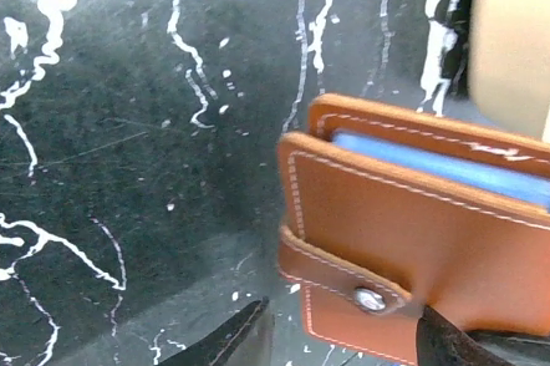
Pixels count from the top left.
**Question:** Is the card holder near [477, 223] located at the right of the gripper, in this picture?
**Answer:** yes

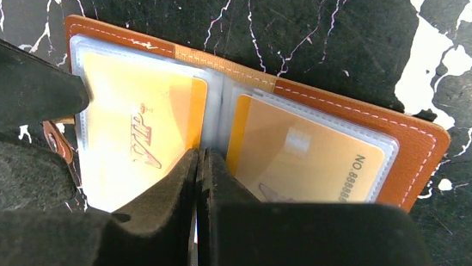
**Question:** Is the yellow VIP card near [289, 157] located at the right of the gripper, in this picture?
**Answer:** yes

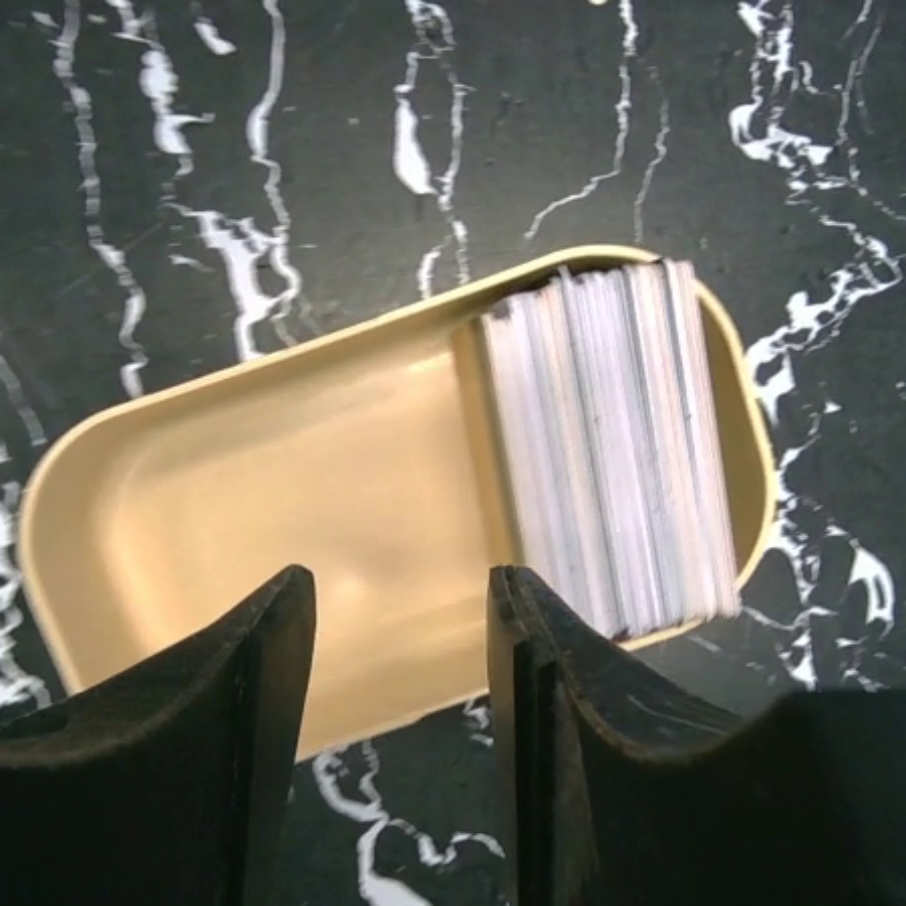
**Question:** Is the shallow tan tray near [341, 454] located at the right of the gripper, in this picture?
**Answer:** no

